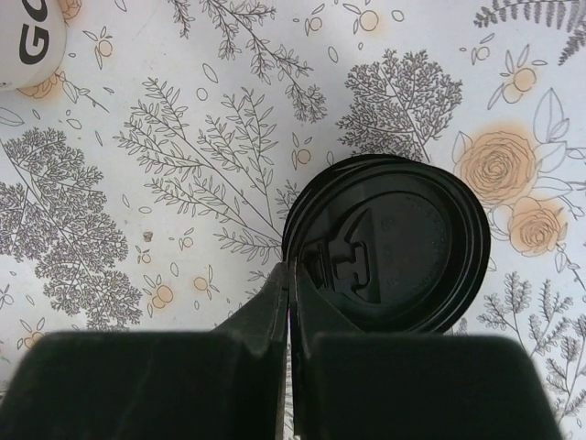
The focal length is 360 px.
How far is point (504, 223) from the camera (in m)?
0.19
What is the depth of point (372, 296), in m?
0.17
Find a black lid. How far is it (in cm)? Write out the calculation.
Position in the image: (389, 236)
Edge pixels: (320, 174), (467, 306)
Span in the image = √((467 − 320)² + (306 − 174)²) = 198 px
True span ≈ 9.8 cm
Distance = focal length × true span ÷ span in the image = 360 × 9.8 ÷ 198 = 17.8 cm
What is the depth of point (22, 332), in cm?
23.4
